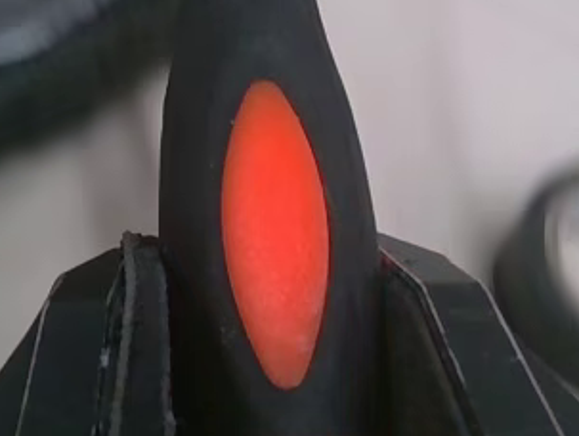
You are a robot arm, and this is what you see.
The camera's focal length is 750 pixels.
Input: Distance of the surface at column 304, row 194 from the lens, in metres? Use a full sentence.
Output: The surface at column 304, row 194 has a depth from the camera of 0.080 m.
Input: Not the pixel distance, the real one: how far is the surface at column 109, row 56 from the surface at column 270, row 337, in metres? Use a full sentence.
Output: The segment joining the surface at column 109, row 56 and the surface at column 270, row 337 has a length of 0.107 m.
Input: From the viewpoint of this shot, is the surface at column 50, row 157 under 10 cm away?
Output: no
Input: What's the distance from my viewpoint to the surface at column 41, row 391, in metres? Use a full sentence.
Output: The z-distance from the camera to the surface at column 41, row 391 is 0.062 m.
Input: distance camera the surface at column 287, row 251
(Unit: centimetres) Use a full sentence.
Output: The range from the camera to the surface at column 287, row 251 is 7.7 cm.
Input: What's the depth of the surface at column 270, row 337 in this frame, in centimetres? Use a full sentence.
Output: The camera is separated from the surface at column 270, row 337 by 7.4 cm.
